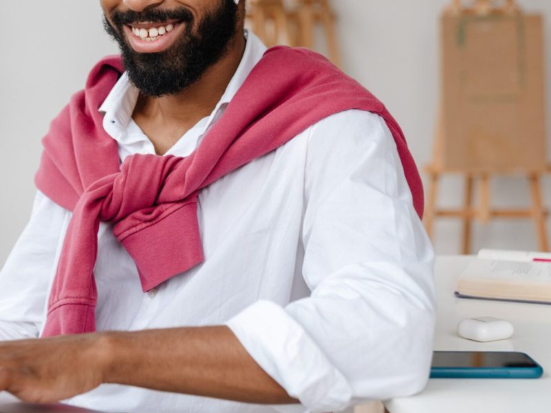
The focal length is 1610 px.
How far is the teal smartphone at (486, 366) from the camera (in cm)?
156.7
